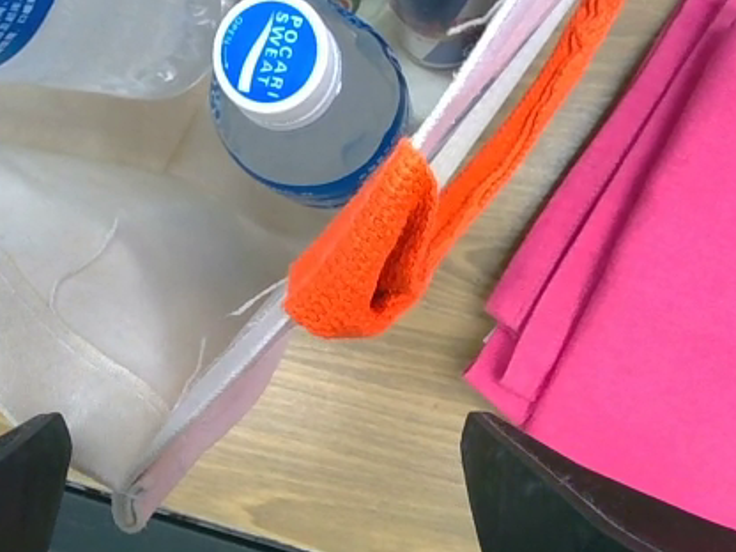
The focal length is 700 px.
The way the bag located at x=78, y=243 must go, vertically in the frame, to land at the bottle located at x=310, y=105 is up.
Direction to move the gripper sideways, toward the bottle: right.
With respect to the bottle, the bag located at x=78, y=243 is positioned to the left in the frame.
